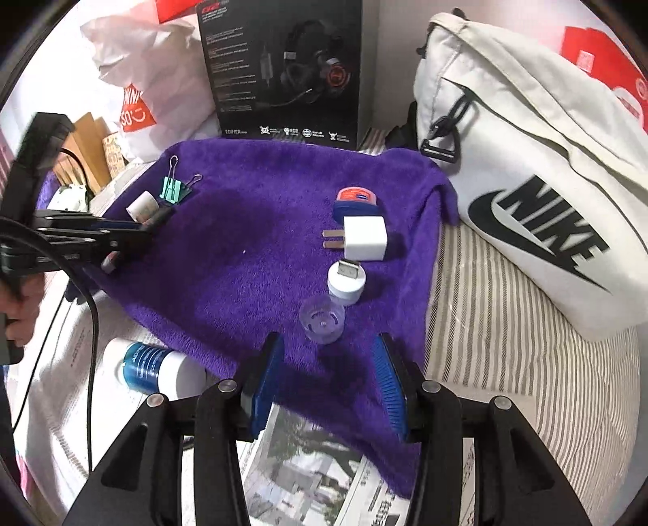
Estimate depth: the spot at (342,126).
The spot at (342,126) sits about 0.258 metres away.
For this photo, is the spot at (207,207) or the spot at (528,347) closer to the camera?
Pretty sure it's the spot at (528,347).
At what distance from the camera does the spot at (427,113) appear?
Looks like 0.170 metres.
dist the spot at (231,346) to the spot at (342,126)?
About 0.262 metres apart.
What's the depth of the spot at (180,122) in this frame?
Approximately 0.261 metres.
